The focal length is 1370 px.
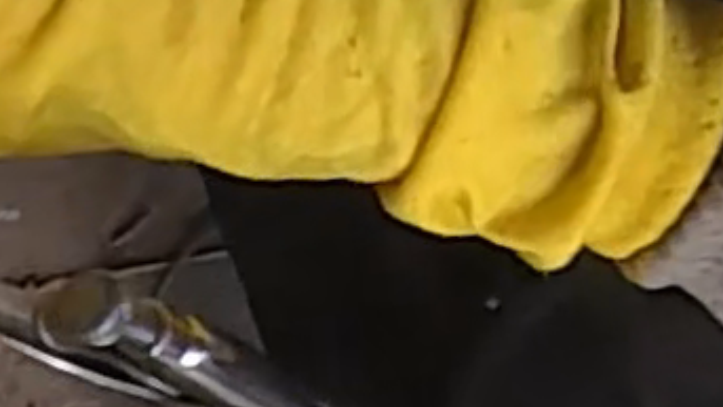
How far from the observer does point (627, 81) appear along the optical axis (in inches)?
11.14

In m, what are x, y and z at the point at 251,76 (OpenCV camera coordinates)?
(-0.022, -0.026, 0.280)

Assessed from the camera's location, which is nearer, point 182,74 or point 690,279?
point 182,74

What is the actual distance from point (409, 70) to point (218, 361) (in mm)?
72

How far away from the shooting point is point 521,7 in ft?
0.941

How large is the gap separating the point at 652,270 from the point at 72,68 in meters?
0.137

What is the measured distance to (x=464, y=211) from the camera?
0.314 meters

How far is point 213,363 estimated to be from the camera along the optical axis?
286mm

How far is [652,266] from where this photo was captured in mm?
312

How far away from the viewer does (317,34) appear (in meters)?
0.283

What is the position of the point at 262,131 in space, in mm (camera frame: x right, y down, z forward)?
(-21, -16, 298)

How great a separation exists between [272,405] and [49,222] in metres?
1.108

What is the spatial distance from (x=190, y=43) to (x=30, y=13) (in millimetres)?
31

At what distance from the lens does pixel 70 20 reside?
271mm

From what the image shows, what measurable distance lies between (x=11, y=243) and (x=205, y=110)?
112.7cm

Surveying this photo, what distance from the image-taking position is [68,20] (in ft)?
0.890

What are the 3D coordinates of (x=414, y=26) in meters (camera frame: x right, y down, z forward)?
(0.011, -0.037, 0.286)

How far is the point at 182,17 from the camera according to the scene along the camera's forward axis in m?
0.275
